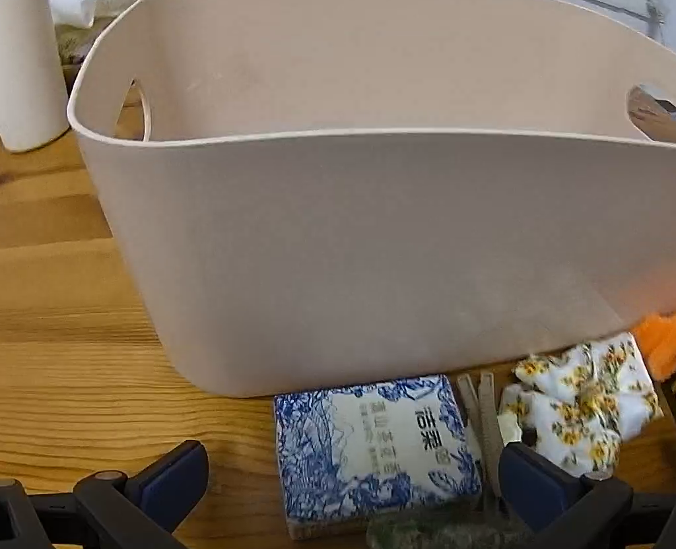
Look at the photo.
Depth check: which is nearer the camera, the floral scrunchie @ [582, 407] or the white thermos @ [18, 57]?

the floral scrunchie

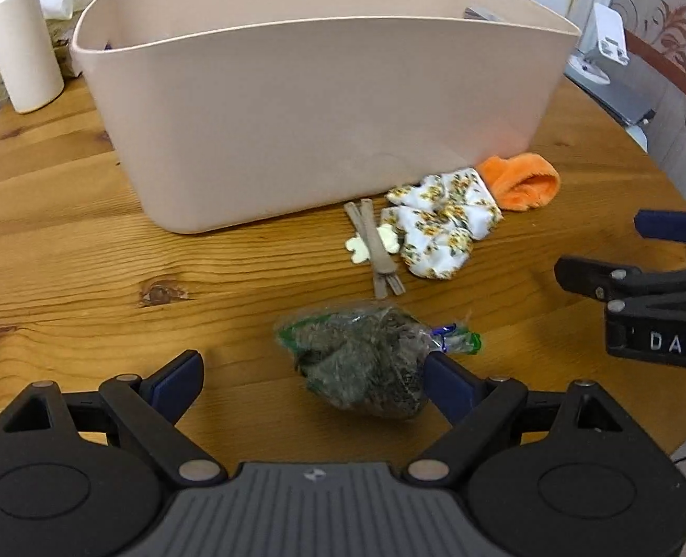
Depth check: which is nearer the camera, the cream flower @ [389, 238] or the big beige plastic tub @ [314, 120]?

the big beige plastic tub

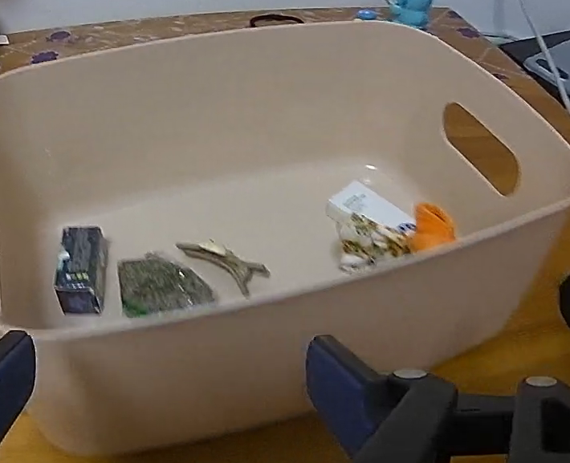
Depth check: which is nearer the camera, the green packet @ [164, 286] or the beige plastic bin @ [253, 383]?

the beige plastic bin

